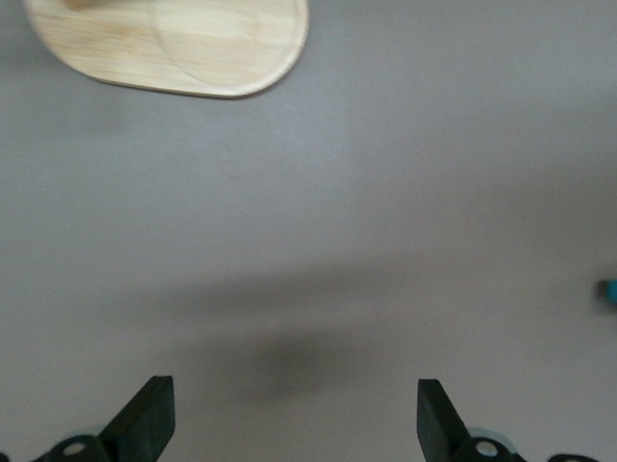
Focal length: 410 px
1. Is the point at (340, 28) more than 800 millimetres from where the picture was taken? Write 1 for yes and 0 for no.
0
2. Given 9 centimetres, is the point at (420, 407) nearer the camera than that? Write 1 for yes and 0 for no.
0
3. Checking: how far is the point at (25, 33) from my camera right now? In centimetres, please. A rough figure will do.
~34 centimetres
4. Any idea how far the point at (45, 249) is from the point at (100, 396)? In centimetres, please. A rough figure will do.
~14 centimetres
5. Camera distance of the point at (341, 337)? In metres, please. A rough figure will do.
~0.38 metres
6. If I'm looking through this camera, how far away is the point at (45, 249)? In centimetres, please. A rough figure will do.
~35 centimetres
